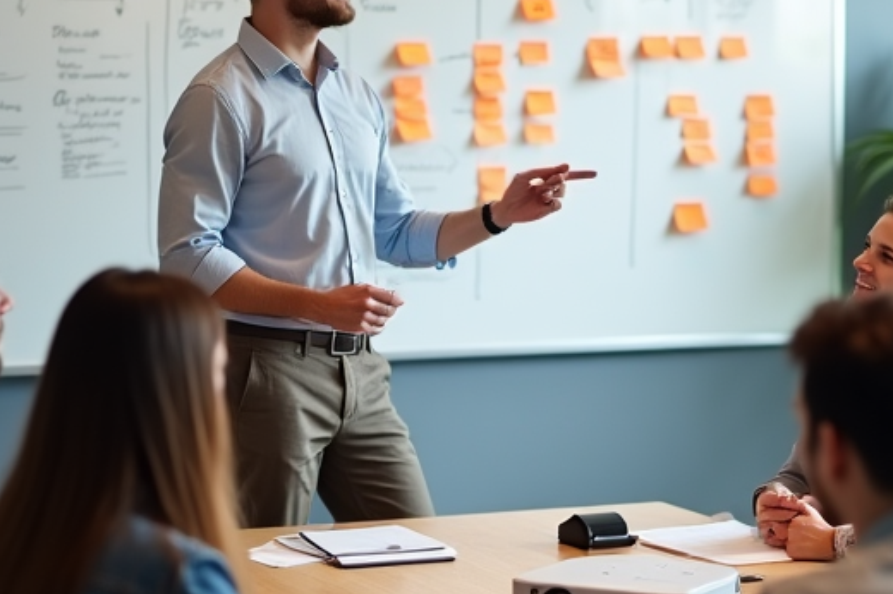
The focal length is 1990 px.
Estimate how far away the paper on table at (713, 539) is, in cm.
319.5
